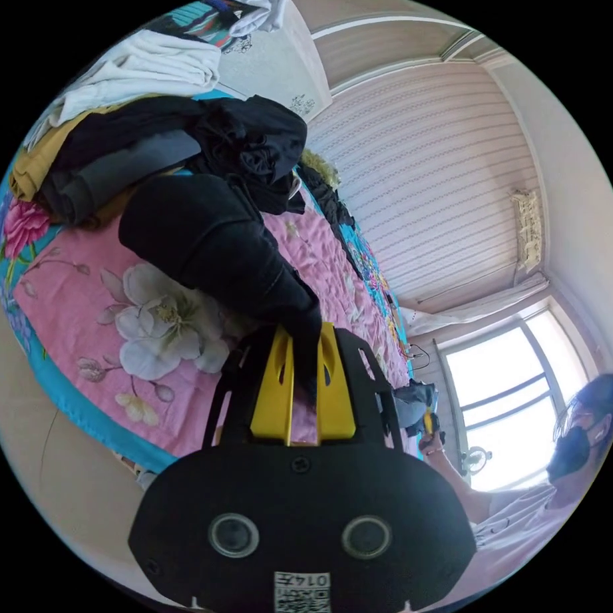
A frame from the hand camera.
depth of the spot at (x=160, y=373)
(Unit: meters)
0.16 m
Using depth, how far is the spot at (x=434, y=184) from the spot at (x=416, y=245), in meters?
0.81 m
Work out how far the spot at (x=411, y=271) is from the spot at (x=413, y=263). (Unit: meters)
0.11 m
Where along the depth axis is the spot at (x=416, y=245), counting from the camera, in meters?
2.11 m
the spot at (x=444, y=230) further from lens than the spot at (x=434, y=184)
Yep
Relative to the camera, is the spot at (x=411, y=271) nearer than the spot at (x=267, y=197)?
Nope
